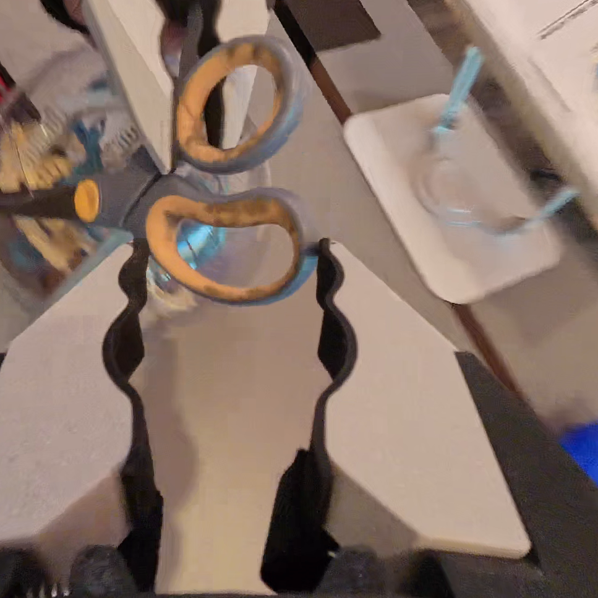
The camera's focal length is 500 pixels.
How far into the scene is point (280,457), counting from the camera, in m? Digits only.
0.410
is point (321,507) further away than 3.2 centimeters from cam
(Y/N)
Y
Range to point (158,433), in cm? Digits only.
38.7
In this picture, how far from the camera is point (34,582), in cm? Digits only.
5.9
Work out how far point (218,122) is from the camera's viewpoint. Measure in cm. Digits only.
17.5
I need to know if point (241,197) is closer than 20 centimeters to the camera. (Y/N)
Y
